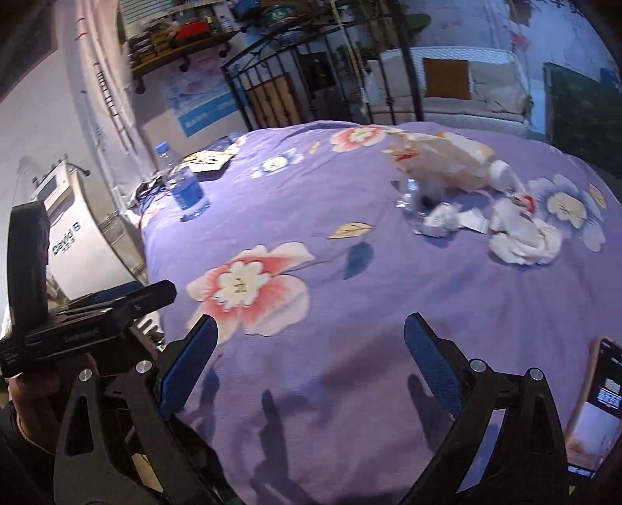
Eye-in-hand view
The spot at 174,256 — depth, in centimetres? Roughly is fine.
35 centimetres

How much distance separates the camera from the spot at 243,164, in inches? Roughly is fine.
26 inches

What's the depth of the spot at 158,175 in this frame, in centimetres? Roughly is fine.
98 centimetres

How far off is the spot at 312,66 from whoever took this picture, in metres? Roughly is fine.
1.31 metres

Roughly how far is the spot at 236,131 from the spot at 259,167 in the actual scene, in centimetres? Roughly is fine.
118 centimetres

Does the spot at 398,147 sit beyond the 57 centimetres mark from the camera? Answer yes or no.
no

